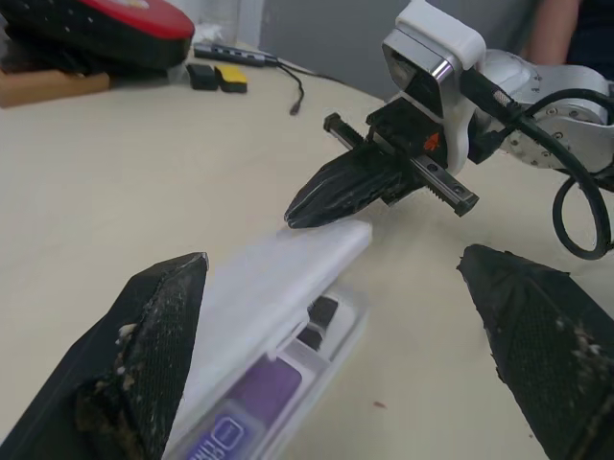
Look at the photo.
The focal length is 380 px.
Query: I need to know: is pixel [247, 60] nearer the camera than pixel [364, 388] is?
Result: nope
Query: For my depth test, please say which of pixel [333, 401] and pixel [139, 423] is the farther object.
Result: Between pixel [139, 423] and pixel [333, 401], the one that lies farther from the camera is pixel [333, 401].
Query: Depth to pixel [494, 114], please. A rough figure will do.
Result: The z-distance from the camera to pixel [494, 114] is 0.18 m.
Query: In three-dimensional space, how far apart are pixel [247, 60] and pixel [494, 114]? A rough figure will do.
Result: The real-world distance between pixel [247, 60] and pixel [494, 114] is approximately 0.55 m.
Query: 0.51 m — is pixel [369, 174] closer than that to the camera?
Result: yep
